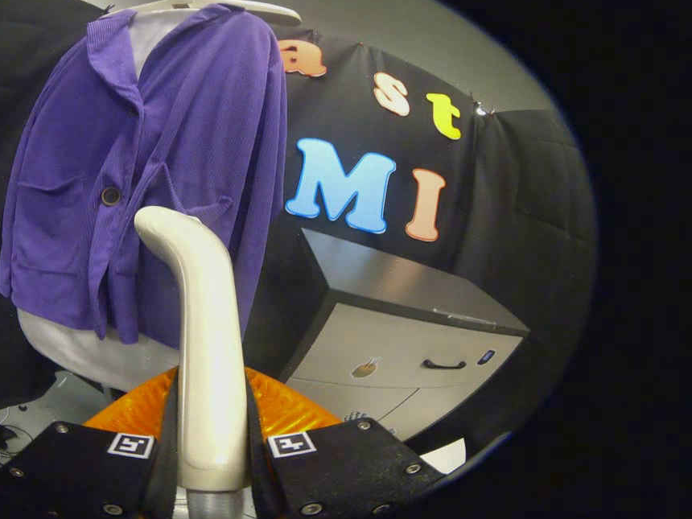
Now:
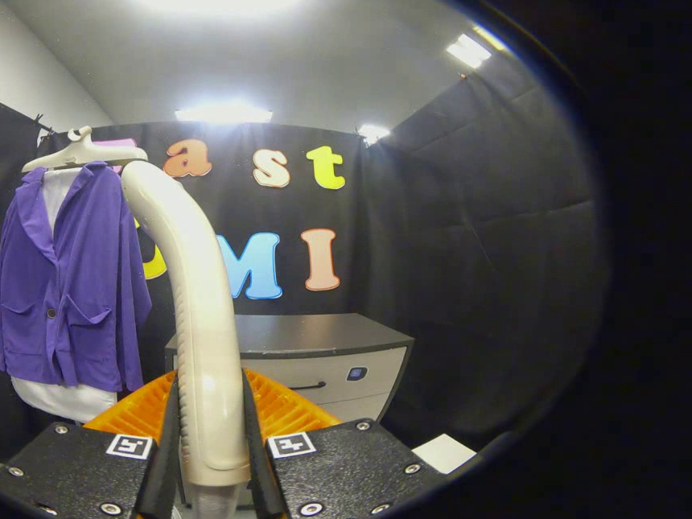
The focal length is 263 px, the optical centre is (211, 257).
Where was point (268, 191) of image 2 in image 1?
[386, 115]
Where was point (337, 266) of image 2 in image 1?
[440, 219]
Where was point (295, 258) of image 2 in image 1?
[404, 194]
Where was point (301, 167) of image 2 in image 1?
[420, 105]
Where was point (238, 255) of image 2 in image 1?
[347, 170]
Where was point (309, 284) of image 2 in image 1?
[409, 228]
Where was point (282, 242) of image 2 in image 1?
[396, 171]
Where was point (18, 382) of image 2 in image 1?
[27, 318]
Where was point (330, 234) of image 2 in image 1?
[440, 181]
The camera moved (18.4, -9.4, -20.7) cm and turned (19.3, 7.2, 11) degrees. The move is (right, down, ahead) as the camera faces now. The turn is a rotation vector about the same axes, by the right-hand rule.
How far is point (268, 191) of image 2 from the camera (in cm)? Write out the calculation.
Same point in image 1: (386, 115)
Lens distortion: too large to triangulate
Depth ≈ 107.3 cm
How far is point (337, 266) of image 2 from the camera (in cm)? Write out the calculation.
Same point in image 1: (440, 219)
Lens distortion: too large to triangulate
Depth ≈ 101.1 cm
